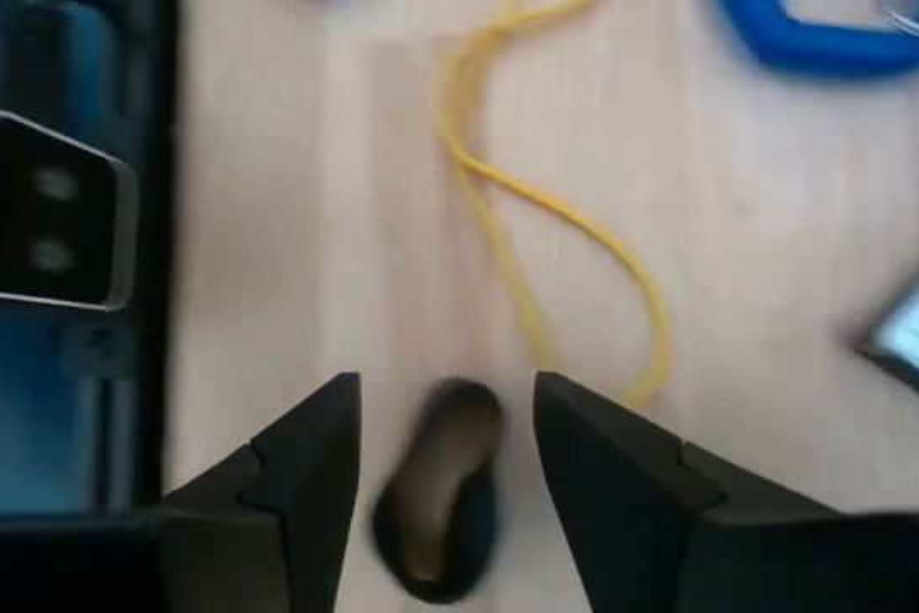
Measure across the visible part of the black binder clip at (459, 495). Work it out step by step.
Actual size ≈ 2.8 cm
Opposite edges: (396, 465), (497, 514)
Size in pixels = √((497 − 396)² + (514 − 465)²) = 112 px
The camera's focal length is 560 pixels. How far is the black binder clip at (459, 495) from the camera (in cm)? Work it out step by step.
Depth = focal length × actual size ÷ size in pixels = 560 × 2.8 ÷ 112 = 14.0 cm
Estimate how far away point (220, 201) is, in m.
0.165
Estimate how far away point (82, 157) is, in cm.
14.3
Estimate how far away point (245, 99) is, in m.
0.166
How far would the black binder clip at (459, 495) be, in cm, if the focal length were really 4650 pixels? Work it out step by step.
Depth = focal length × actual size ÷ size in pixels = 4650 × 2.8 ÷ 112 = 116.2 cm
